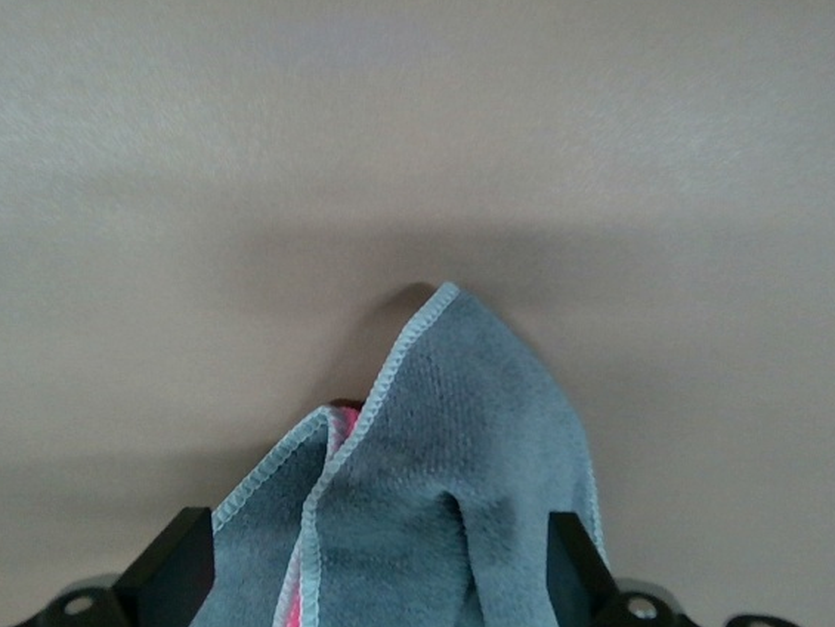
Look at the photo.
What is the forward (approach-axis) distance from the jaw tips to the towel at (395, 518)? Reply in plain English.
The along-axis distance from the fingertips to the towel at (395, 518) works out to 8 mm.

